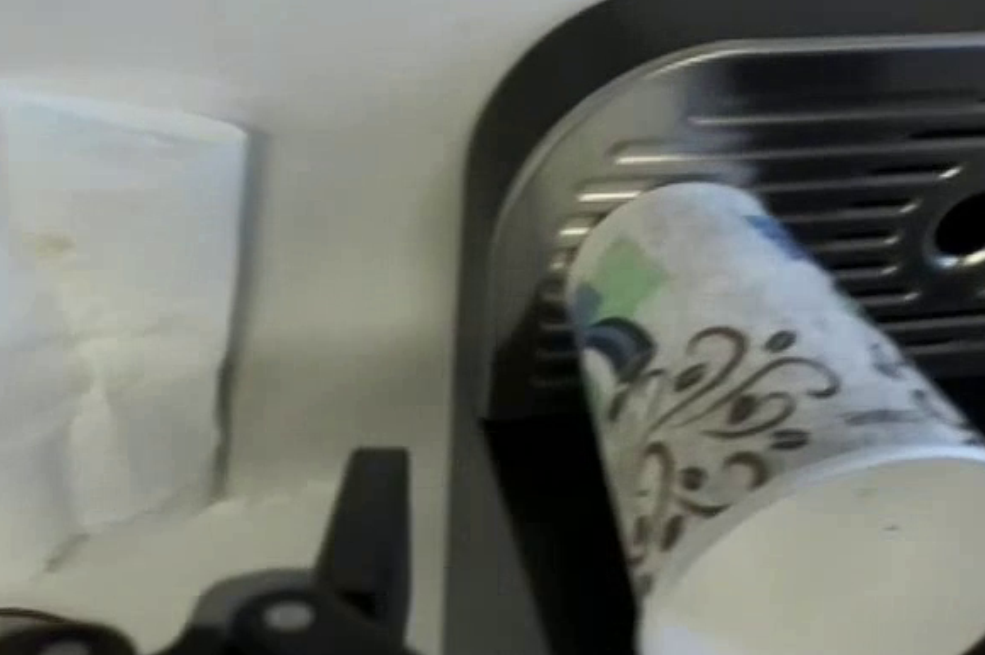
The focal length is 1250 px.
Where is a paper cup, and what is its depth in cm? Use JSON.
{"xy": [768, 435], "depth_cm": 24.3}
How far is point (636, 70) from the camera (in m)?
0.301
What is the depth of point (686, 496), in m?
0.248
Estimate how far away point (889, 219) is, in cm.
34.9
